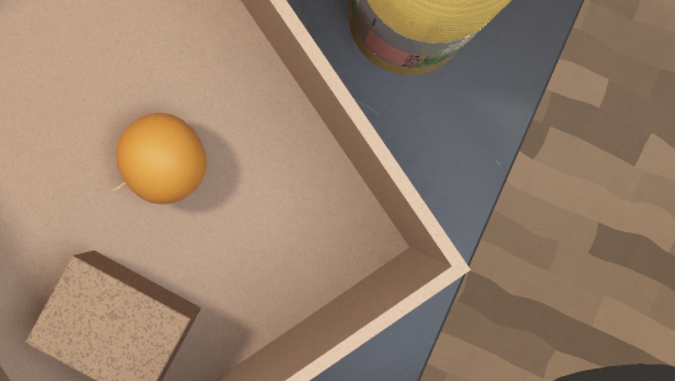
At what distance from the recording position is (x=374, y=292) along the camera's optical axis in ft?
2.100

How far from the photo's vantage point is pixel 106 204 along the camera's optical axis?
0.748 meters

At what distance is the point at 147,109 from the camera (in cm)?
75.0

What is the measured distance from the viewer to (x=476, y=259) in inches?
65.69

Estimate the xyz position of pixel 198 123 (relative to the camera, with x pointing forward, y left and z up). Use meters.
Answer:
(0.751, 0.099, 0.048)

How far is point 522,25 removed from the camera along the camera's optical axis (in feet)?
2.500

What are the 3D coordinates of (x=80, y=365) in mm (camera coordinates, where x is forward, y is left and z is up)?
(675, 165, -112)

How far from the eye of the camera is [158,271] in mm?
749

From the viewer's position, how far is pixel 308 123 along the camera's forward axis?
2.472 ft

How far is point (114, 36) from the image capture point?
0.750m
